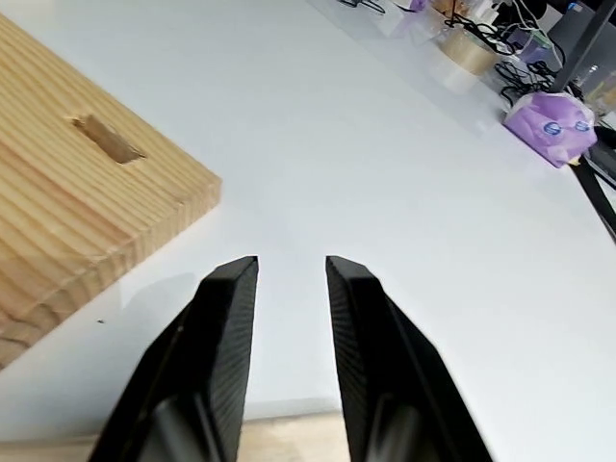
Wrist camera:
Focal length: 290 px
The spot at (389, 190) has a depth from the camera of 9.8 in.
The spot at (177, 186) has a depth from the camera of 5.6 in.
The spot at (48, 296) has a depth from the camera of 3.8 in.
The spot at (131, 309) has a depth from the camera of 4.7 in.
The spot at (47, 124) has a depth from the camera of 5.3 in.
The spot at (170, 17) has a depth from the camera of 10.5 in.
